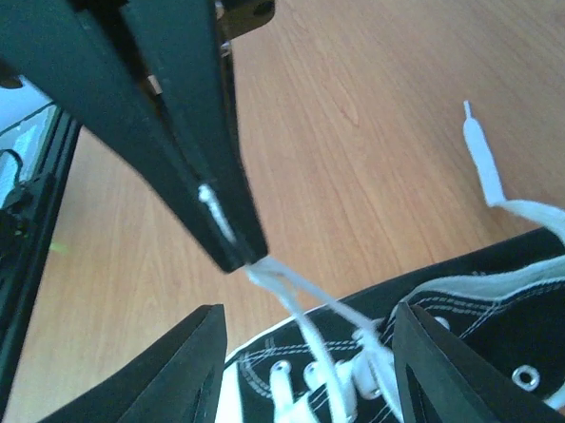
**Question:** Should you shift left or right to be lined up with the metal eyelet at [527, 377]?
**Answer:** right

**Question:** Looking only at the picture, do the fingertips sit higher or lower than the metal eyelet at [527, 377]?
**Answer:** higher

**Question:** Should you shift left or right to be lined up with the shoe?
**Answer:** right

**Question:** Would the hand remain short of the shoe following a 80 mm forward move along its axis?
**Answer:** no

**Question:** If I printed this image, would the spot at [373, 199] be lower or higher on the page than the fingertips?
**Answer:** higher

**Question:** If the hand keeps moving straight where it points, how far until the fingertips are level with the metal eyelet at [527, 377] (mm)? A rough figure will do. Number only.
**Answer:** 23

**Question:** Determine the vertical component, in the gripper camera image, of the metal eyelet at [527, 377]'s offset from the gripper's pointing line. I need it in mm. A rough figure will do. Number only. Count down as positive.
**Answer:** 48

